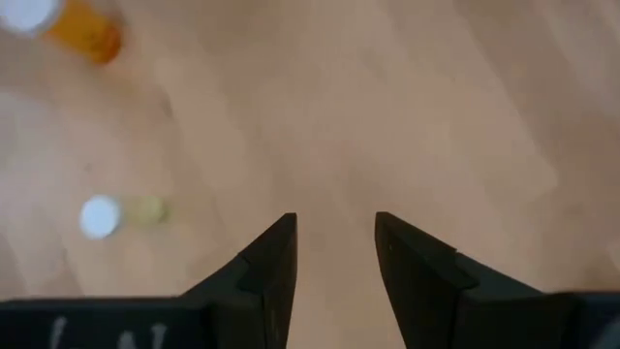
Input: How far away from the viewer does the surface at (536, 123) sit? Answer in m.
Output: 0.221 m, roughly.
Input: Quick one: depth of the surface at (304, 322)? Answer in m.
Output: The depth is 0.237 m.
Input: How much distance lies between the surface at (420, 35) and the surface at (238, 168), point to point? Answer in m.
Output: 0.172 m
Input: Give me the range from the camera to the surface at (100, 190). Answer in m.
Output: That's 0.262 m.
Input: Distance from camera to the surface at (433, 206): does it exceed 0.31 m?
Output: no
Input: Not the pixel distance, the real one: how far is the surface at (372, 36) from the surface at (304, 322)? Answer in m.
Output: It's about 0.224 m.
